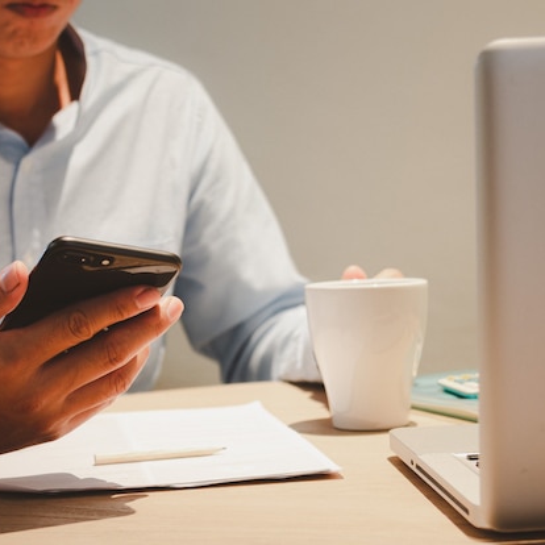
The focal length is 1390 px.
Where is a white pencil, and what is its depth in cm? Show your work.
Location: (154, 454)
Opposite edges: (94, 460), (224, 449)
Size in the image = √((224 - 94)² + (460 - 449)²) = 130 px
Real size ≈ 8.3 cm
Depth = focal length · real size / size in the image = 1390 · 8.3 / 130 = 88.7 cm
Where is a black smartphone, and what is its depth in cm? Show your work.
Location: (88, 275)
Opposite edges: (0, 324), (177, 256)
Size in the image = √((177 - 0)² + (324 - 256)²) = 190 px
Real size ≈ 10.9 cm
Depth = focal length · real size / size in the image = 1390 · 10.9 / 190 = 79.7 cm
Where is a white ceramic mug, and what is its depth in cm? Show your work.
Location: (367, 346)
Opposite edges: (367, 279), (369, 429)
Size in the image = √((369 - 367)² + (429 - 279)²) = 150 px
Real size ≈ 10.5 cm
Depth = focal length · real size / size in the image = 1390 · 10.5 / 150 = 97.3 cm
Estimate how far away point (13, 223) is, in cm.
134.5
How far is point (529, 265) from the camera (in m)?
0.685
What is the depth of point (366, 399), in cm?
97.3
